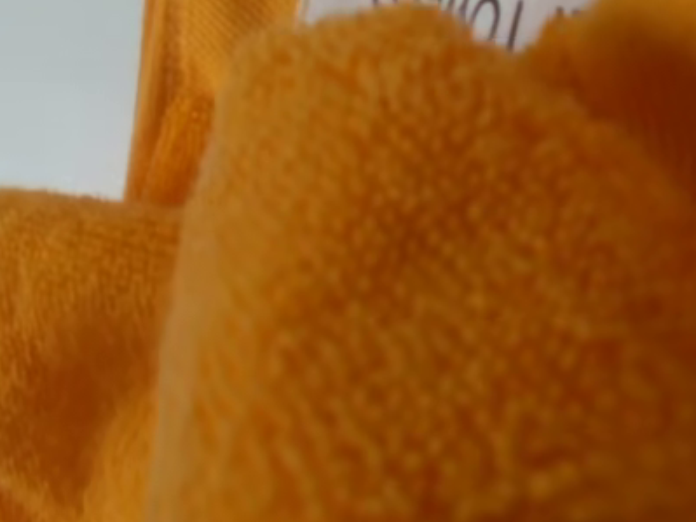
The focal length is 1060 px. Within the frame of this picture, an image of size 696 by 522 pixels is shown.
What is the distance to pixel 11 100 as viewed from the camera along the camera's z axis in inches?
8.54

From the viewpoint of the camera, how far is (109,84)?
0.649 feet

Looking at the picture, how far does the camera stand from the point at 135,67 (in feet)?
0.634

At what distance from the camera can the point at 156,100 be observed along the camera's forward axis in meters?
0.190

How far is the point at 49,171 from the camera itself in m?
0.209

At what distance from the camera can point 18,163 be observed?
215mm

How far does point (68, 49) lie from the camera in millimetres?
206

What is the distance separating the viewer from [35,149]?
0.212 m

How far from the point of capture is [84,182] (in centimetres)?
20.2
